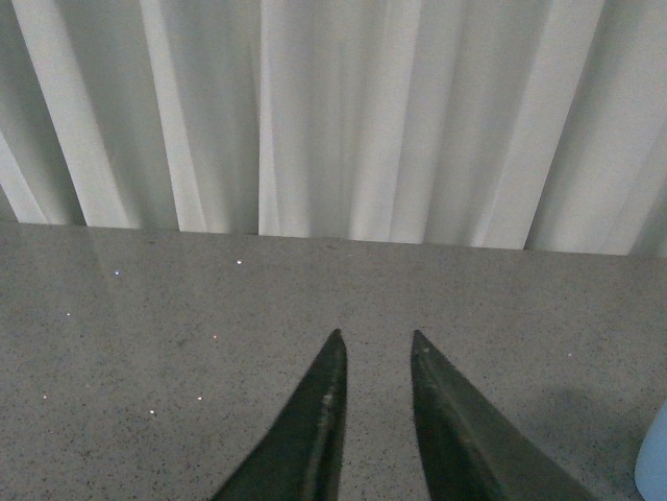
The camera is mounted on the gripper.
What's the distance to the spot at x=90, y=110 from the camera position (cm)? Roughly 55.5 centimeters.
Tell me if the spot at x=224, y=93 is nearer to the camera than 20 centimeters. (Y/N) N
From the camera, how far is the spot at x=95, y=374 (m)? It's about 0.417 meters away.
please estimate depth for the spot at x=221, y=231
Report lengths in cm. It's about 67.5 centimeters away.
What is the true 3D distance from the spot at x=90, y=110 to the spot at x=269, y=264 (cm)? 31.8 centimeters
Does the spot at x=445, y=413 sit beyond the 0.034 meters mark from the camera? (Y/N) Y
